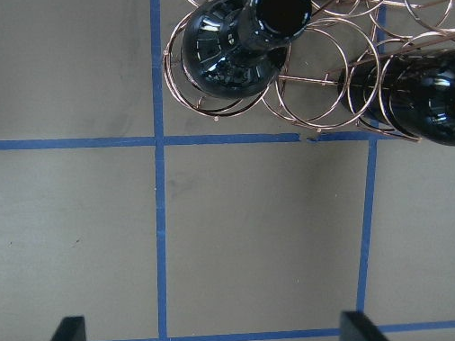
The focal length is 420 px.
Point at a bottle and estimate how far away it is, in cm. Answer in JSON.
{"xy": [237, 34], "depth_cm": 23.0}
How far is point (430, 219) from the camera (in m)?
0.484
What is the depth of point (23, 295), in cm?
47.0
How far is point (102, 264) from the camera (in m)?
0.469
